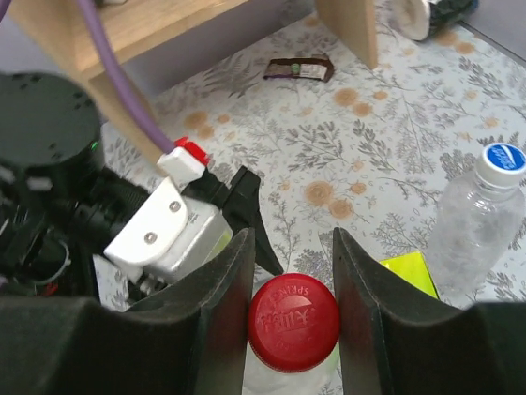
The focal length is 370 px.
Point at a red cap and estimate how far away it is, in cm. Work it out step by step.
Position in the image: (293, 312)
Edges: (294, 273), (294, 372)
Size in pixels = 372 − 273 = 99 px
Physical size ≈ 3.0 cm
Depth = focal length × physical size ÷ size in pixels = 370 × 3.0 ÷ 99 = 11.2 cm
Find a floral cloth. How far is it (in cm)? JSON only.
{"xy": [357, 152], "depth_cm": 53.8}
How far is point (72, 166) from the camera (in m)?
0.21
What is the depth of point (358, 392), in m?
0.09
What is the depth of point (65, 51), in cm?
41.3
